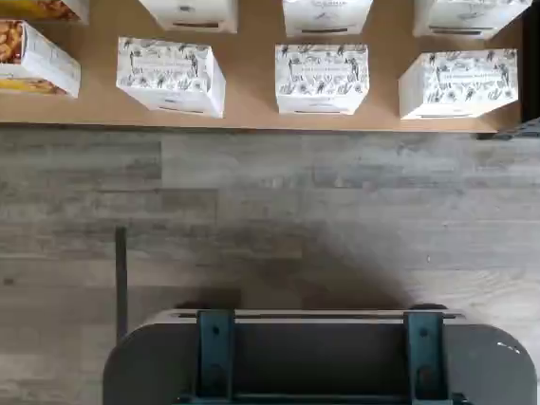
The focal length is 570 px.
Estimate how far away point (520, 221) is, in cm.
98.4
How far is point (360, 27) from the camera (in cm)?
85.2
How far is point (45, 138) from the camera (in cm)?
100.6
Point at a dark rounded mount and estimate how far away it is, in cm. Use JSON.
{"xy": [319, 365], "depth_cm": 68.9}
